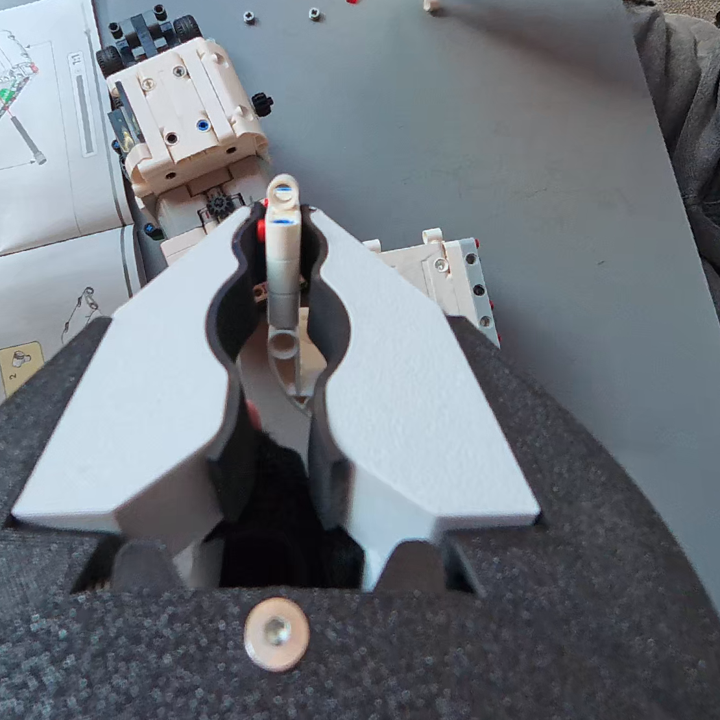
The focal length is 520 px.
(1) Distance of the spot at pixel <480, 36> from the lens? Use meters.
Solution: Maybe 0.348m.
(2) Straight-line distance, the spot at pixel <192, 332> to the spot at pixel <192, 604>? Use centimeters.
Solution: The distance is about 4.7cm.
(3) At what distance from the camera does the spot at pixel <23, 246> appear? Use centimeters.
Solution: It's about 29.7cm away.
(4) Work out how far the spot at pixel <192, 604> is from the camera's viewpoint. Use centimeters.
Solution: Looks like 5.5cm.
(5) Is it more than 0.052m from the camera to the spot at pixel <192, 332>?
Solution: Yes.
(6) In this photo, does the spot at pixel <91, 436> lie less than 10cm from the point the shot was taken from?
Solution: Yes.
